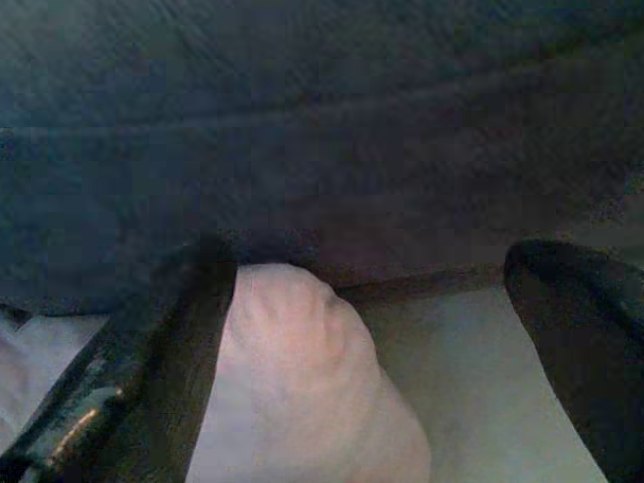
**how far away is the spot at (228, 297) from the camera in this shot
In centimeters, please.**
10.2 centimeters

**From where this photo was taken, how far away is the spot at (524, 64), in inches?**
5.2 inches

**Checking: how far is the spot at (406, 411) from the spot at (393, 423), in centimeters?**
3.6 centimeters

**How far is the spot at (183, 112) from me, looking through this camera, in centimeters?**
14.0 centimeters

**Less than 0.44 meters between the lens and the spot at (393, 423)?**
yes

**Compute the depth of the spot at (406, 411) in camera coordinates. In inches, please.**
11.9 inches

